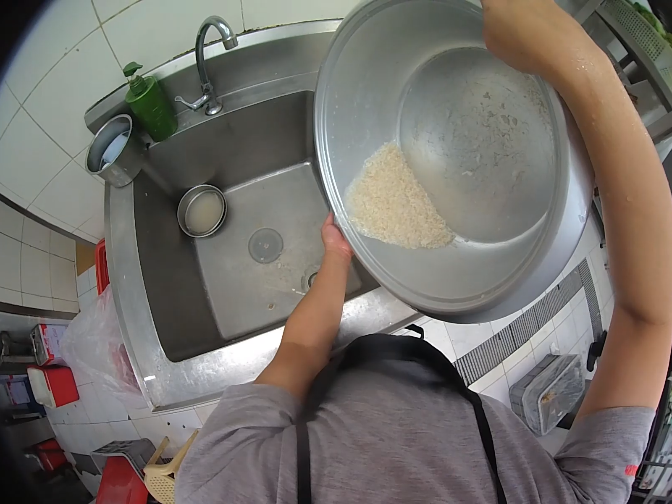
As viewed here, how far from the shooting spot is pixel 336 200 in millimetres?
486

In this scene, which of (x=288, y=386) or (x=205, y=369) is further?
(x=205, y=369)

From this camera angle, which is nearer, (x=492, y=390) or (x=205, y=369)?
(x=205, y=369)

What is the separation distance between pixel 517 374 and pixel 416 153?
65.48 inches

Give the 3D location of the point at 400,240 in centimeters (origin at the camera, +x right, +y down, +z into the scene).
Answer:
(12.0, -2.1, 46.8)

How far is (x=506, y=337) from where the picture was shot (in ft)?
4.379

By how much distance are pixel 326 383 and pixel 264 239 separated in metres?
0.681

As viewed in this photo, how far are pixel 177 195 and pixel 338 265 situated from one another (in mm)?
617

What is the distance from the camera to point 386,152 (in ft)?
1.646

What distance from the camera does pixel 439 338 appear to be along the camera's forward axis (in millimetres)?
1304

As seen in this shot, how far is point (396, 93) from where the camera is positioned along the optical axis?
1.398 feet

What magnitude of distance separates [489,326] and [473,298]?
4.574 feet

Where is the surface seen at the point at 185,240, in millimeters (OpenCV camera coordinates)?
(-515, -37, 770)

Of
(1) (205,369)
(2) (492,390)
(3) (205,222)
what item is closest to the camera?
(1) (205,369)

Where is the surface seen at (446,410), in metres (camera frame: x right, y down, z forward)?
(0.101, 0.151, 0.194)

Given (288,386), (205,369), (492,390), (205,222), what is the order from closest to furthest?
(288,386)
(205,369)
(205,222)
(492,390)

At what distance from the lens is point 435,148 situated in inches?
16.16

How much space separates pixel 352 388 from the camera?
0.713 ft

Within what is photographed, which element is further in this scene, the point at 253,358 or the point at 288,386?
the point at 253,358

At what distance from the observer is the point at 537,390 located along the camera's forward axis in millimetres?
989

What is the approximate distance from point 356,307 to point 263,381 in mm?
255

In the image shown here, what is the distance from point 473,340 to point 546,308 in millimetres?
767

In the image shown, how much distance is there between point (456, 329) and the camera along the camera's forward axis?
1328mm
